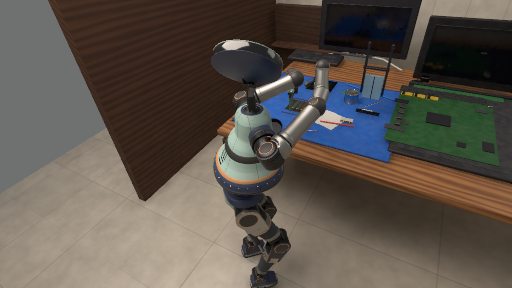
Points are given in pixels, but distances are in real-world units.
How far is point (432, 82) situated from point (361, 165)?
4.489ft

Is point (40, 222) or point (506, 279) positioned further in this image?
point (40, 222)

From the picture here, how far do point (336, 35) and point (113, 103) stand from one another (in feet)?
7.418

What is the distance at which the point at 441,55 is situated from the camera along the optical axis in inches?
91.52

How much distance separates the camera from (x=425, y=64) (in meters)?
2.418

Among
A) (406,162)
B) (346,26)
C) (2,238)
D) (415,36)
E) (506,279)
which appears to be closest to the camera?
(406,162)

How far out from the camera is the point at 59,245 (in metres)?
2.299

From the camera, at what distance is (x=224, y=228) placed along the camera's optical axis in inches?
91.83

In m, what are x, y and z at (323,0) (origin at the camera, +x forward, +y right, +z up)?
(2.894, 0.679, 1.444)

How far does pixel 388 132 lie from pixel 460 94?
0.847 m

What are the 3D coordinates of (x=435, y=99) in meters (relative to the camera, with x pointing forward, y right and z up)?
(2.202, 1.375, 0.341)

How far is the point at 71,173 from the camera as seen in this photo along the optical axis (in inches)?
117.42

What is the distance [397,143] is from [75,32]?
6.884ft

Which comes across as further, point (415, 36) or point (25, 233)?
point (415, 36)

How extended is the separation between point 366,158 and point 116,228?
2042 mm

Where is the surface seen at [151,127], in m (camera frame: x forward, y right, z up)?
(2.442, -0.887, 0.140)

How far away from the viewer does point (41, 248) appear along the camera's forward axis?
7.503ft

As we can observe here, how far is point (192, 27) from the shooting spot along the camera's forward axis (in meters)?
2.553

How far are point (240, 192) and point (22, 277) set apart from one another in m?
1.961

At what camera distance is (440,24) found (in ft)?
7.289

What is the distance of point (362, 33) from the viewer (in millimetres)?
2880

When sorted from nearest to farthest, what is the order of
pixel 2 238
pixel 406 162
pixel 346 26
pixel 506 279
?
pixel 406 162
pixel 506 279
pixel 2 238
pixel 346 26
